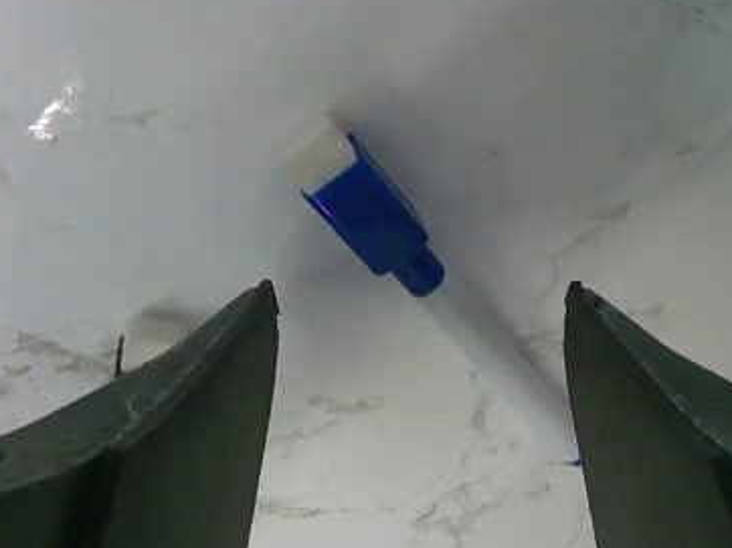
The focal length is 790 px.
the spot at 637,276 depth estimate:
17.7 centimetres
camera proximity the spot at 302,540 vs the spot at 61,51:
the spot at 61,51
the spot at 706,21 to the spot at 207,100 dist:
9.6 centimetres
the spot at 207,100 vs the spot at 728,510 nearer:
the spot at 728,510
straight-line distance the spot at 302,540 to the spot at 637,276:
10.4 centimetres
the spot at 706,21 depth:
14.6 centimetres
the spot at 257,292 distance from lens:
14.5 centimetres
